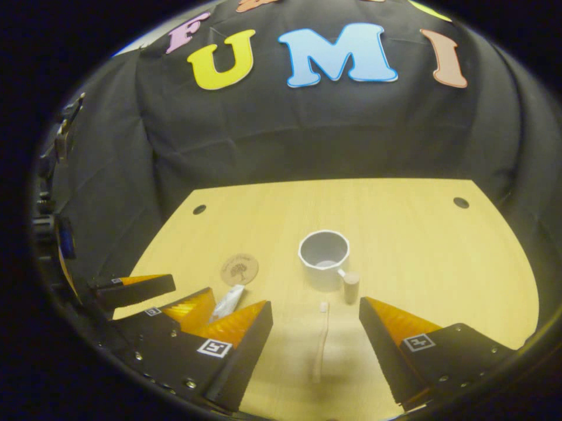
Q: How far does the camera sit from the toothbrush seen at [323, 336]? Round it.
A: It's about 22 cm away.
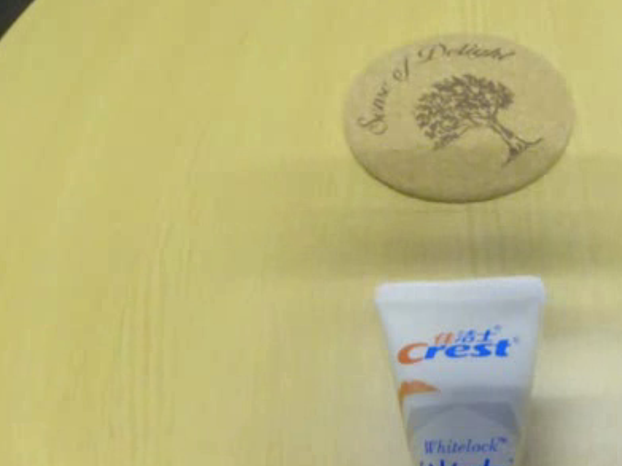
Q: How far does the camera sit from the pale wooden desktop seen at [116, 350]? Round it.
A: It's about 20 cm away.
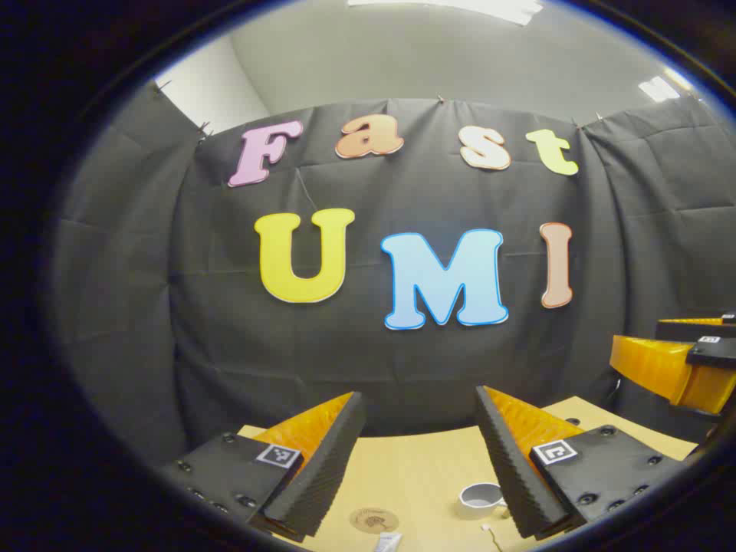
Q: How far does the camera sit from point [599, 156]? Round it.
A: It's about 64 cm away.
